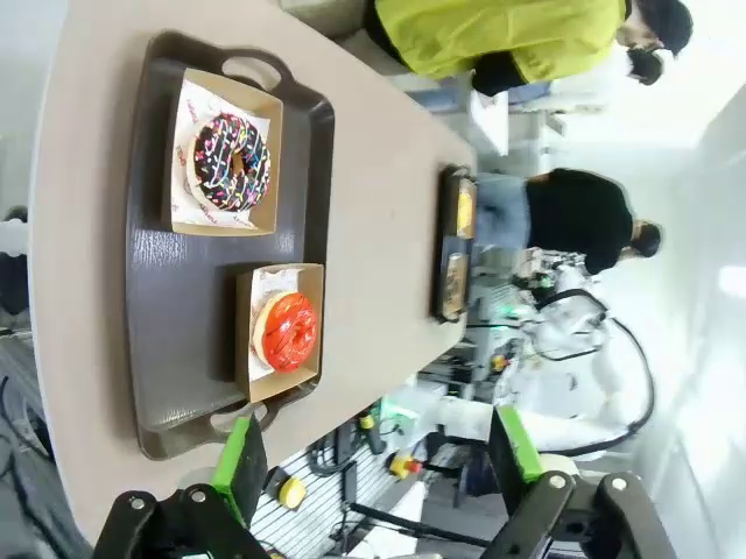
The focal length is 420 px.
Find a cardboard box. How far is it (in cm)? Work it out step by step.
Position in the image: (275, 383)
Edge pixels: (280, 264), (280, 393)
Apparent size = 393 − 264 = 129 px
Physical size ≈ 14.6 cm
Distance = focal length × physical size ÷ apparent size = 420 × 14.6 ÷ 129 = 47.5 cm
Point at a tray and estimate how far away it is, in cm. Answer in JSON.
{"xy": [180, 294], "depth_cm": 37.2}
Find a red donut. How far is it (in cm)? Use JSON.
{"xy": [286, 331], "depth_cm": 46.4}
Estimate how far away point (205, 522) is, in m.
0.085
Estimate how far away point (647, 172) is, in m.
3.657
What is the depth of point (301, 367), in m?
0.518
